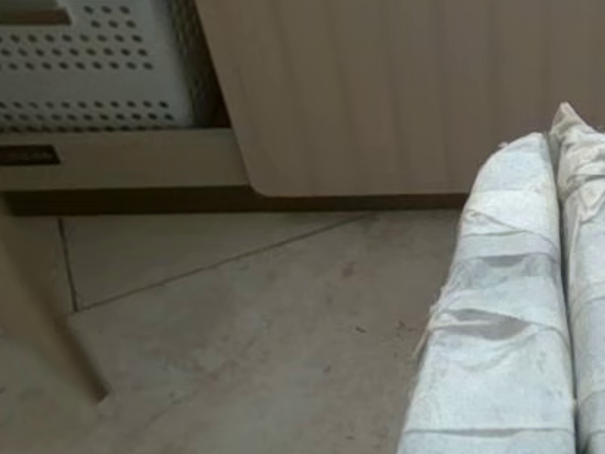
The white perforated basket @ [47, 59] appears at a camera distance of 922 millimeters.
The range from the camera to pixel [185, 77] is 926 millimeters.
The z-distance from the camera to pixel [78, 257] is 1026 millimeters.
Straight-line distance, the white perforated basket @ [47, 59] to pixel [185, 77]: 123 millimeters.
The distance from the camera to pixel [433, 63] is 812 millimeters.
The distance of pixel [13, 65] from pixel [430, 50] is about 397 millimeters.
